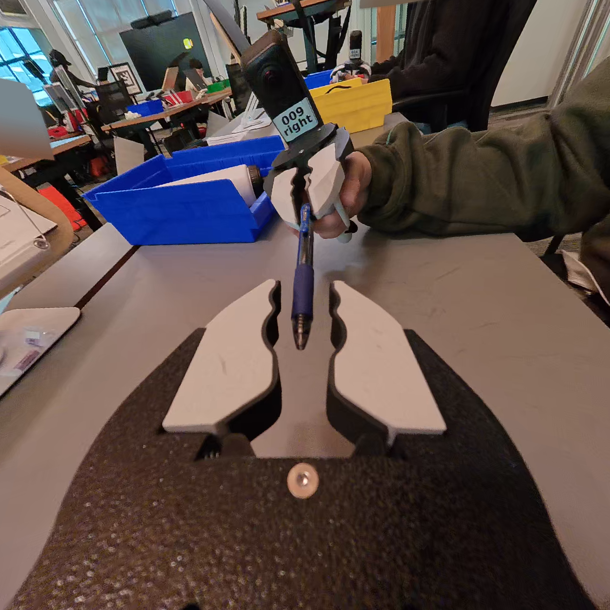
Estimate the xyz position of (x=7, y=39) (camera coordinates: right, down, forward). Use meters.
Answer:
(-5.192, -4.621, 4.461)

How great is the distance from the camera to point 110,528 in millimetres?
43

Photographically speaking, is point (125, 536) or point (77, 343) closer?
point (125, 536)

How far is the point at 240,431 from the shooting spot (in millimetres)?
66

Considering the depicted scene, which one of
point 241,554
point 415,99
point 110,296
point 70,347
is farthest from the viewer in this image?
point 415,99

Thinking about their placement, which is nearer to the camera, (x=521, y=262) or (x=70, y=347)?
(x=521, y=262)

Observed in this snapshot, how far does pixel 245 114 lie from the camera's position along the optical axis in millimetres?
1073

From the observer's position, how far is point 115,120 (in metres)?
3.315

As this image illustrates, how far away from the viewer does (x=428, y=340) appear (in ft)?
0.749

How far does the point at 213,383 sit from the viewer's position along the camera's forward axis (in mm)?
73

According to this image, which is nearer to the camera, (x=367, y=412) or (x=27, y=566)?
(x=367, y=412)

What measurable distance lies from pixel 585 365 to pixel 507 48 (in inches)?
42.08

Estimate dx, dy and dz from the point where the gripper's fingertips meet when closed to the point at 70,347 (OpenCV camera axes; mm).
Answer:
(-285, 62, 168)

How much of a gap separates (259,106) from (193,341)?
198.6cm

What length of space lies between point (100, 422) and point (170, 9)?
307.22 inches

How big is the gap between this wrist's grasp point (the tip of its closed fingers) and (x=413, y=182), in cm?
26.5

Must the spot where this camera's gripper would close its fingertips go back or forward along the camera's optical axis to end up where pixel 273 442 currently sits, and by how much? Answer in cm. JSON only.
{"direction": "forward", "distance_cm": 4.8}

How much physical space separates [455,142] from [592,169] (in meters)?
0.138

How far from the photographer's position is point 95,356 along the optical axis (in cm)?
29.1

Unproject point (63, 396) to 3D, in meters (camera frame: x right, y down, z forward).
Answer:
(-0.244, 0.092, 0.258)

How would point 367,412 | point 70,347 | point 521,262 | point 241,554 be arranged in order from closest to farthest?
point 241,554, point 367,412, point 521,262, point 70,347

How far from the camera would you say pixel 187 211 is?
0.385 metres

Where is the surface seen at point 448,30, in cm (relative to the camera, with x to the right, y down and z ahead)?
(40.9, -78.3, 73.0)

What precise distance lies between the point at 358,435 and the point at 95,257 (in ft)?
1.949

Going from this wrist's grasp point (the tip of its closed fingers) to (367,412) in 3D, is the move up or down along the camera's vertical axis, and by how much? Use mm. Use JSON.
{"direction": "down", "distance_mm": 38}

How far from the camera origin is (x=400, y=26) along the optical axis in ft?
10.371

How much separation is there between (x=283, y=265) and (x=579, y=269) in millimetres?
331
